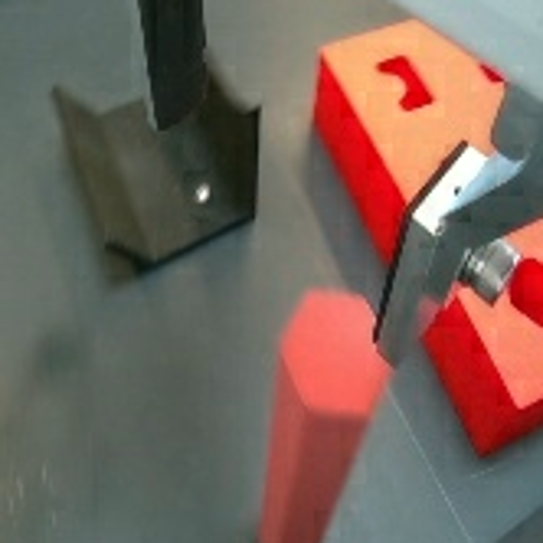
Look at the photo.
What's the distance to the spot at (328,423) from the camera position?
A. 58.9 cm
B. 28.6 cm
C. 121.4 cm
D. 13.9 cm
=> D.
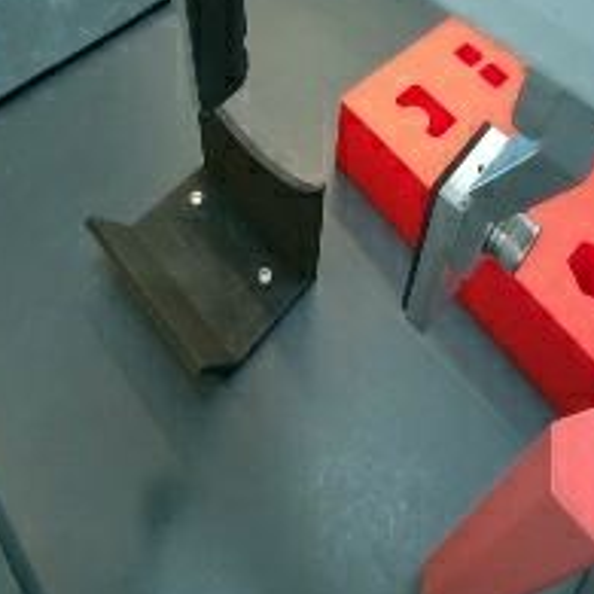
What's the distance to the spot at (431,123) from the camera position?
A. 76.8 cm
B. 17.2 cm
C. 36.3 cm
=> C.
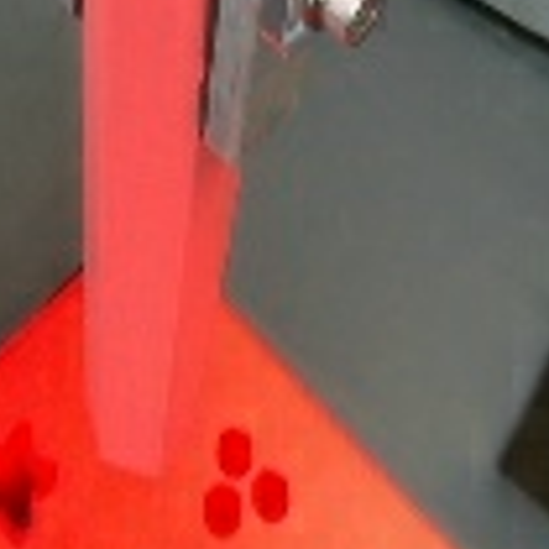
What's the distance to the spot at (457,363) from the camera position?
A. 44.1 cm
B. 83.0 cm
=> A.
